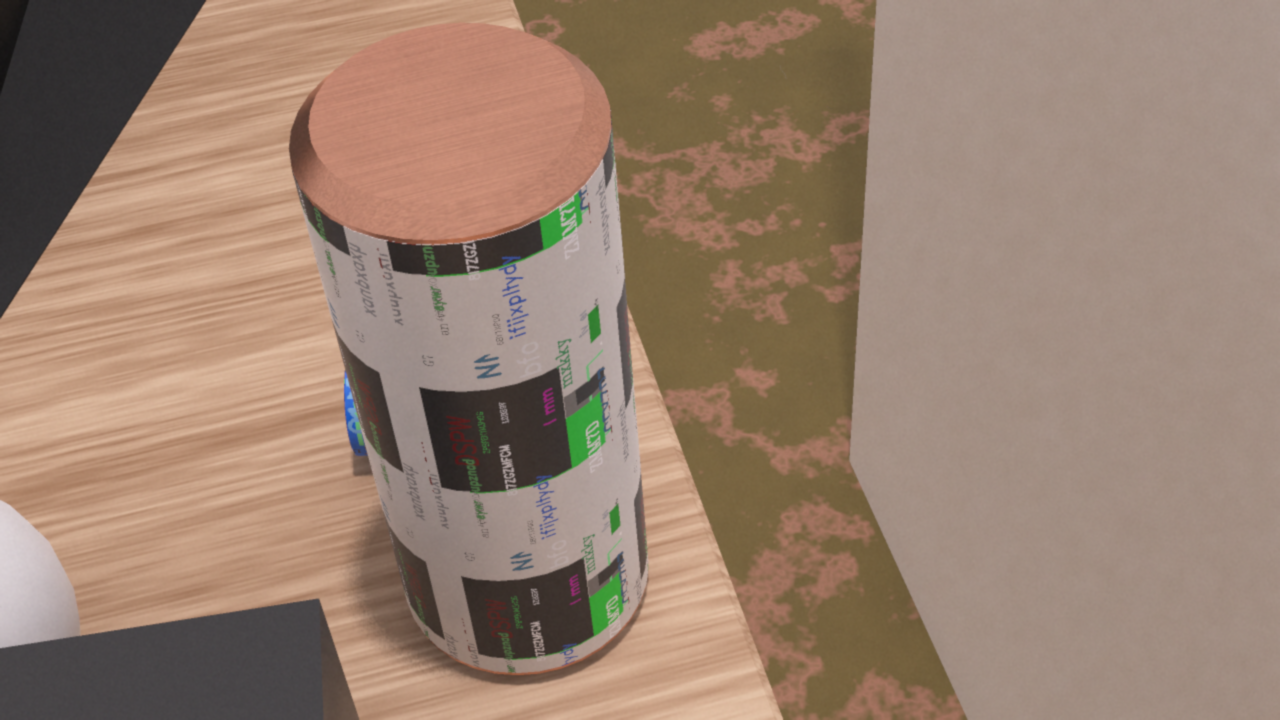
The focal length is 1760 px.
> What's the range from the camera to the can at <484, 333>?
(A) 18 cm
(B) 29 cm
B
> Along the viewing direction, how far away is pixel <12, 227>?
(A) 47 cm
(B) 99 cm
A
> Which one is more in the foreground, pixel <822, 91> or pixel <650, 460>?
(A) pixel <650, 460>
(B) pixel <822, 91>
A
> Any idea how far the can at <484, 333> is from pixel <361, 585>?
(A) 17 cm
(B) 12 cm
B
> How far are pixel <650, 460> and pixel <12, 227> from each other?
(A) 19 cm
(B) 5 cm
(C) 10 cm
A
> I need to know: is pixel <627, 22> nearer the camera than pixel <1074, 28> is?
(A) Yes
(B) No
B
